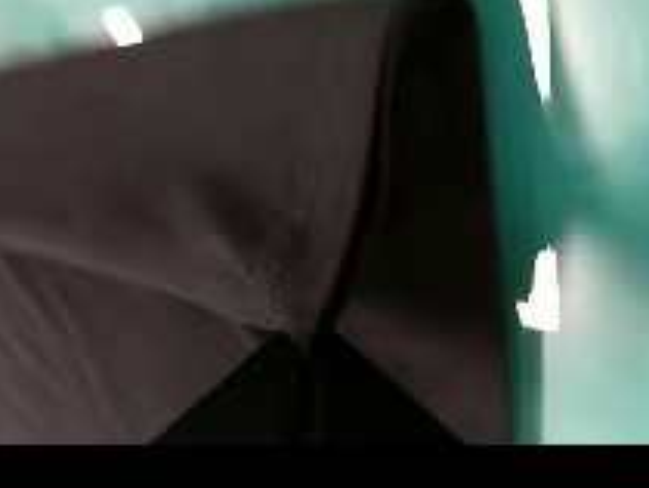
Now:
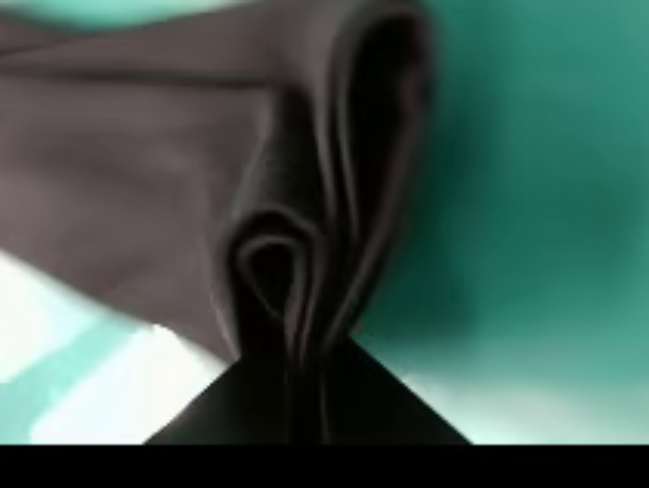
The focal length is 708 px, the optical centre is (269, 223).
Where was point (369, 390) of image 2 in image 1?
on the gripper
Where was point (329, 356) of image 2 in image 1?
on the gripper
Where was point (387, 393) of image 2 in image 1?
on the gripper
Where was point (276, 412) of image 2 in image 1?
on the gripper
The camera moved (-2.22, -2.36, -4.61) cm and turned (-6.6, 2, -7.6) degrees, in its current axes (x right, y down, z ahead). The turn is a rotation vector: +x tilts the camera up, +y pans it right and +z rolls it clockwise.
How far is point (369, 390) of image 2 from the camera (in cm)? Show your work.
In image 1: it moves with the camera, so can't triangulate
Depth by eye ≈ 12.2 cm
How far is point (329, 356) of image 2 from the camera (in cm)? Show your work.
In image 1: it moves with the camera, so can't triangulate
Depth by eye ≈ 14.1 cm
